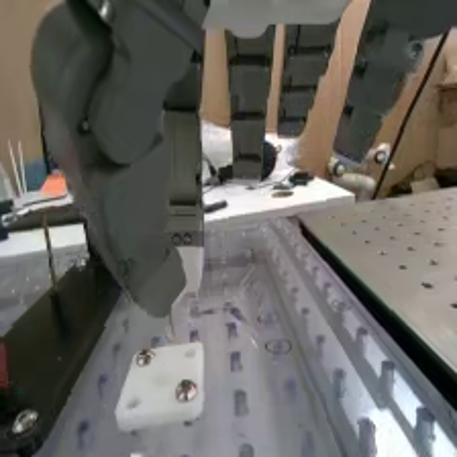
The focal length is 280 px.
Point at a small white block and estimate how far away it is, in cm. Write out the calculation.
Location: (164, 386)
Opposite edges: (123, 387), (202, 387)
Apparent size = 202 - 123 = 79 px
True size ≈ 4.0 cm
Depth = focal length × true size / apparent size = 280 × 4.0 / 79 = 14.2 cm
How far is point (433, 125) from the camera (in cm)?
261.7
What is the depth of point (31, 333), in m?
0.19
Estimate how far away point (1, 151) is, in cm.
255.9
